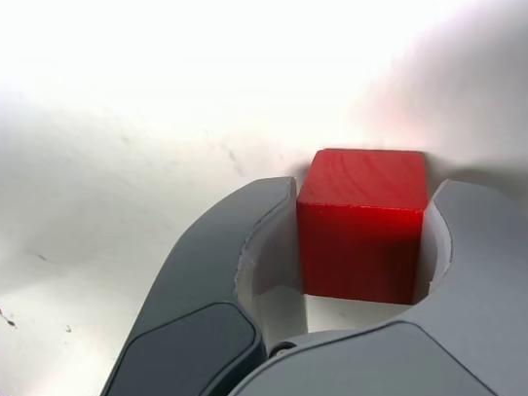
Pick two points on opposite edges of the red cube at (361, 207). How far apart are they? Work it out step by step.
Real size ≈ 5.5 cm
Edge pixels: (355, 300), (366, 150)
Apparent size = √((366 - 355)² + (300 - 150)²) = 150 px
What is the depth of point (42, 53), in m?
0.16
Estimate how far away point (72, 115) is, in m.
0.17
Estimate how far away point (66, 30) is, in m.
0.15
